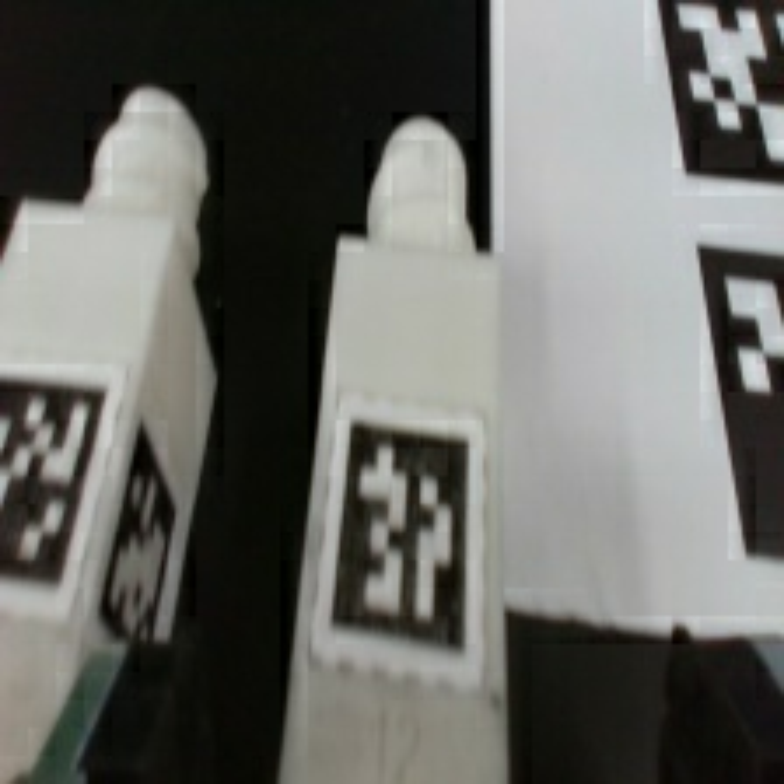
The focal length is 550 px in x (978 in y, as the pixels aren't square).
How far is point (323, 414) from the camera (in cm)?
9.3
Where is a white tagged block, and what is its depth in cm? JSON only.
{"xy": [397, 659], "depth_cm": 7.9}
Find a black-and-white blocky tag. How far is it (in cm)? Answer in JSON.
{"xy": [743, 292], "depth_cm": 13.9}
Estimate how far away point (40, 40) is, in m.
0.170
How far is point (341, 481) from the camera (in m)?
0.088
